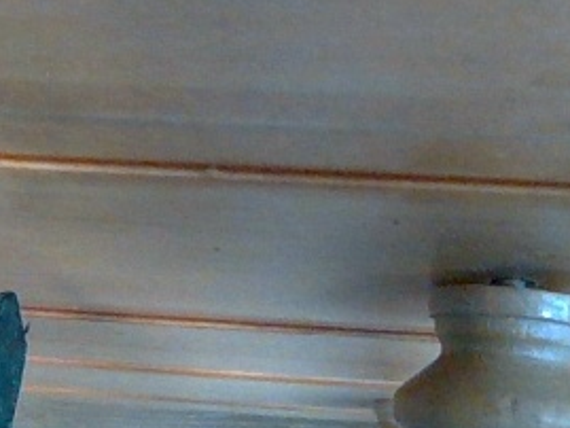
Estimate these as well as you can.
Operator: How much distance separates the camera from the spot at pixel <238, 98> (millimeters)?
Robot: Close to 61 millimeters.
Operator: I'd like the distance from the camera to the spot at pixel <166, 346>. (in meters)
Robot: Looks like 0.156 meters.
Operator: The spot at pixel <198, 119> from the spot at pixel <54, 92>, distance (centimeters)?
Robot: Estimated: 1.1 centimeters.
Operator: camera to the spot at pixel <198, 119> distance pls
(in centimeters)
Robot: The depth is 6.5 centimeters.
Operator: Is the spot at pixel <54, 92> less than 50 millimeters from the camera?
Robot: no
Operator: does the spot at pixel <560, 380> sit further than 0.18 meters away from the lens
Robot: no
